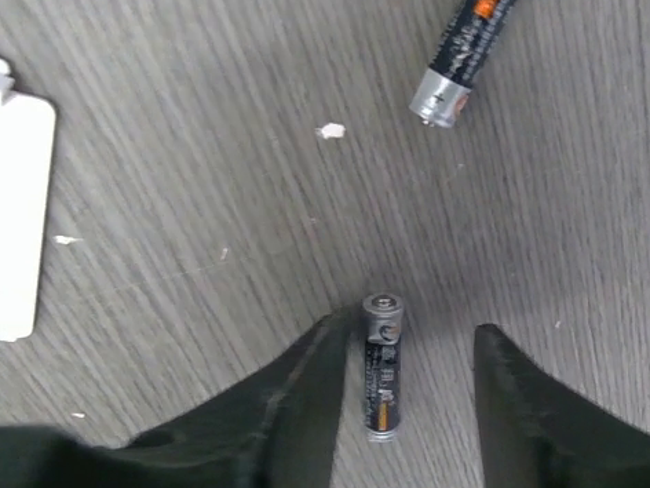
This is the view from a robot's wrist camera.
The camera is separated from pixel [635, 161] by 0.137 m.
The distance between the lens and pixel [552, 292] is 0.153 m.
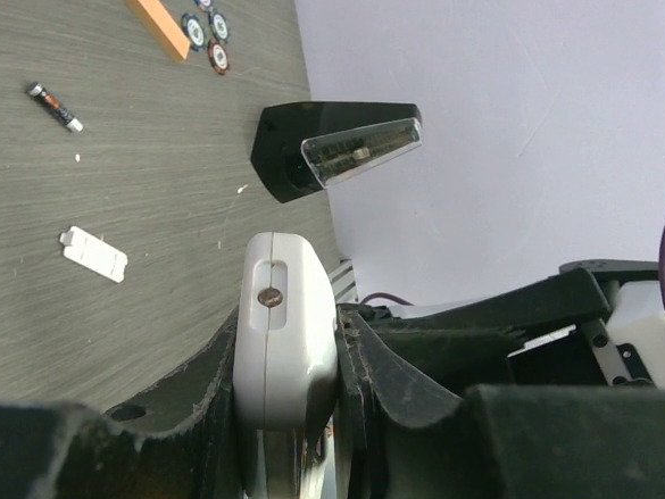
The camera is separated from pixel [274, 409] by 0.089 m.
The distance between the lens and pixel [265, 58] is 0.677 m.
